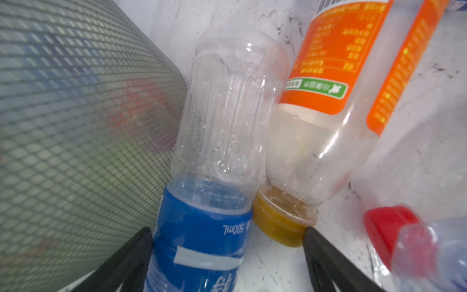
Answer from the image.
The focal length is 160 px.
Query: If the white-and-orange-label bottle at (x=365, y=41) were pushed a little toward the right edge of the frame, would it get farther from the centre?
Result: yes
Query: Would cropping away the left half of the photo leave the white-and-orange-label bottle at (x=365, y=41) in it?
Result: yes
